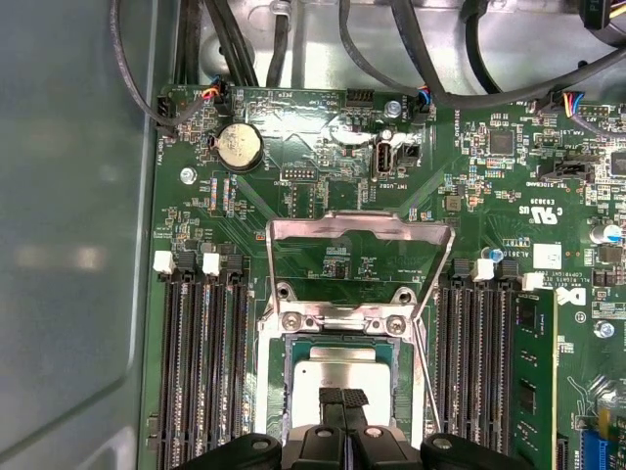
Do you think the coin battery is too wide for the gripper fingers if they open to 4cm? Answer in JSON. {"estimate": false}
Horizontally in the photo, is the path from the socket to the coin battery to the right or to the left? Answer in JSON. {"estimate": "left"}
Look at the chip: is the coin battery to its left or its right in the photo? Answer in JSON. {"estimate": "left"}
